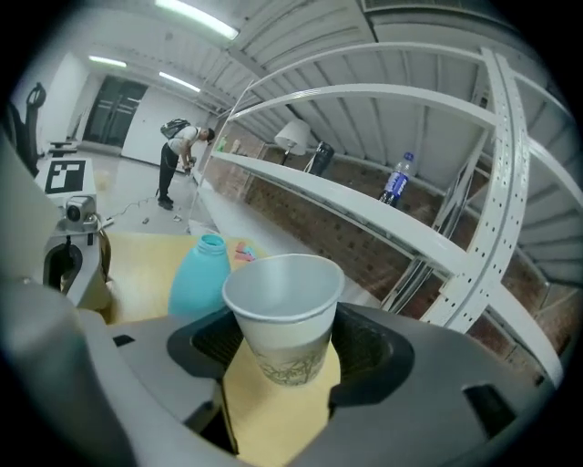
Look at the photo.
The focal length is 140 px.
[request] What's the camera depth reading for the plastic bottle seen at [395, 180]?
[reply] 0.34 m
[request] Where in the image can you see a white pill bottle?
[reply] No white pill bottle in view, so I can't say.
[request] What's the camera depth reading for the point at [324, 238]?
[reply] 1.05 m
